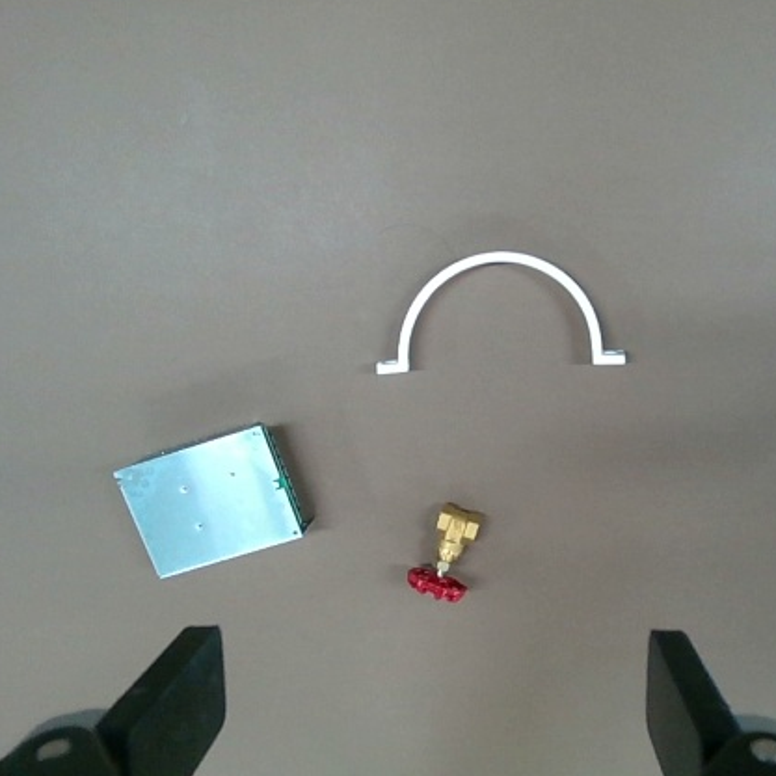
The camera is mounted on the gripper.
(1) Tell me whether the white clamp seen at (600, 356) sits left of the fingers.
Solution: no
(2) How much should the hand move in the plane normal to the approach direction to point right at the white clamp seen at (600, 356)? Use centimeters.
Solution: right by 10.4 cm, up by 5.8 cm
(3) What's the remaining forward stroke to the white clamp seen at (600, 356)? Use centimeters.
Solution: about 41.5 cm
